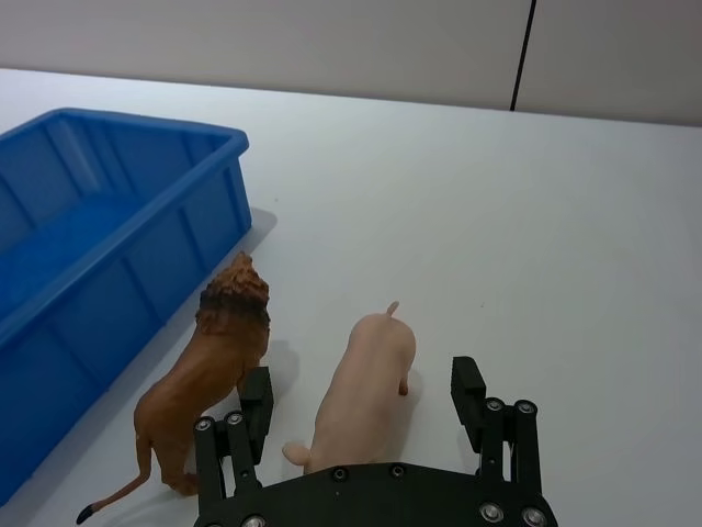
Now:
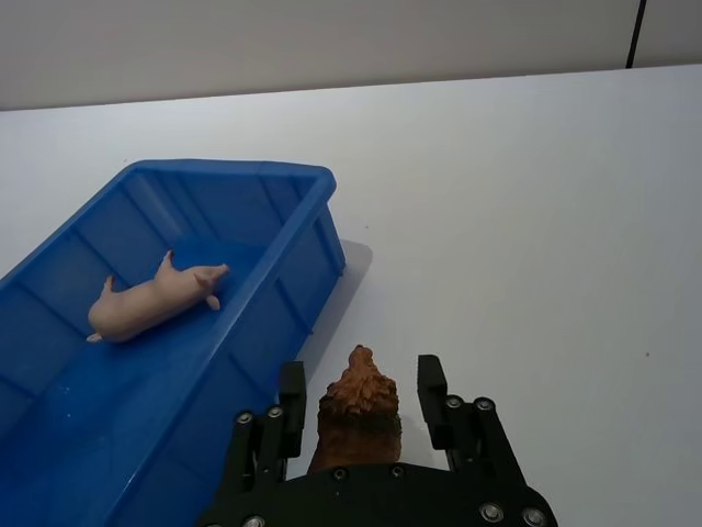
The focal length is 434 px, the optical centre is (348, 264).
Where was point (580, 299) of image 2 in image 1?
[440, 265]
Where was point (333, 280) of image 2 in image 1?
[238, 237]
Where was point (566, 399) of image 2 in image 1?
[415, 333]
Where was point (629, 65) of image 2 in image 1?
[512, 108]
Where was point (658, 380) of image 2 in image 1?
[486, 322]
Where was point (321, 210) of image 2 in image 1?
[232, 163]
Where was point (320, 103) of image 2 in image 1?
[254, 100]
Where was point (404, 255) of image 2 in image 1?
[304, 223]
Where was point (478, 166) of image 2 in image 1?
[380, 164]
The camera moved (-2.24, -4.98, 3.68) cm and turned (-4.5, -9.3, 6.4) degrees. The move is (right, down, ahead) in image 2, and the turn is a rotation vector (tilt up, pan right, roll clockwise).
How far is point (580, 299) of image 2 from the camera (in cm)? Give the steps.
In image 1: (440, 265)
Lens distortion: small
With the camera's turn undone = (440, 265) rotated by (4.5, 9.3, -6.4) degrees = (515, 215)
Parallax in y = 215 - 299 = -84 px
Pixels from centre = 215 - 264 = -49 px
Depth = (focal length · move down - pixels from centre · move ahead) / parallax = (434 · (-4.98) - (-49) · 3.68) / (-84) = (-2161.32 - (-180.32)) / (-84) = -1981 / (-84) = 23.6 cm
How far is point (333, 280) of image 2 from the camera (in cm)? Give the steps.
In image 1: (238, 237)
Lens distortion: small
With the camera's turn undone = (238, 237) rotated by (4.5, 9.3, -6.4) degrees = (306, 212)
Parallax in y = 212 - 280 = -68 px
Pixels from centre = 212 - 264 = -52 px
Depth = (focal length · move down - pixels from centre · move ahead) / parallax = (434 · (-4.98) - (-52) · 3.68) / (-68) = (-2161.32 - (-191.36)) / (-68) = -1969.96 / (-68) = 29.0 cm
